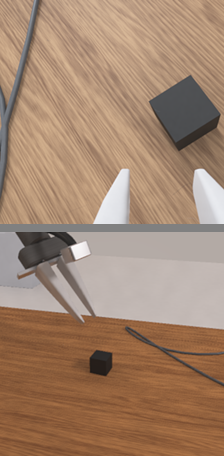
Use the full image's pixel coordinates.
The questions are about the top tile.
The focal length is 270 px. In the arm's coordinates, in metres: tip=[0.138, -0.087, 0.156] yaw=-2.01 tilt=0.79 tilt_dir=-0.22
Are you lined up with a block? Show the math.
Block: at (185, 112)
Going straight down, the gripper lands at: (175, 187)
Gap right in the picture ≈ 0.009 m
Gap up in the picture ≈ 0.040 m
Picture right, in the arm's axes = (cos(yaw), sin(yaw)) = (cos(-2.01), sin(-2.01)) = (-0.425, -0.905)
Picture up, in the arm's axes = (-sin(yaw), cos(yaw)) = (0.905, -0.425)
Move = gap right × picture right + gap up × picture up = 0.009 × (-0.425, -0.905) + 0.040 × (0.905, -0.425) = (0.032, -0.025) m
Goal = tip + move = (0.138, -0.087) + (0.032, -0.025) = (0.170, -0.112) m
Length of the move = √(0.032² + (-0.025)²) = 0.041 m
Lined up (within 0.02 m)? 0.041 ≥ 0.02, so no
